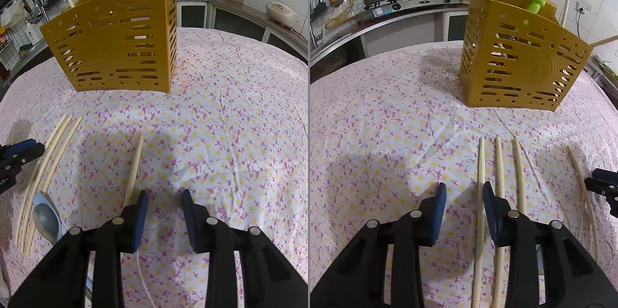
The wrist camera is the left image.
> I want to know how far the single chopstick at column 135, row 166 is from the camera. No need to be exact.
It's 14 centimeters away.
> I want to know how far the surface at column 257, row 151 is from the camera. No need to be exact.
It's 13 centimeters away.
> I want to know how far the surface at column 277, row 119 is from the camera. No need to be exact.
It's 14 centimeters away.
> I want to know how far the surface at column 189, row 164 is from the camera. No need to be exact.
It's 13 centimeters away.
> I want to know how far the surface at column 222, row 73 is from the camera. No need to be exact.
It's 17 centimeters away.
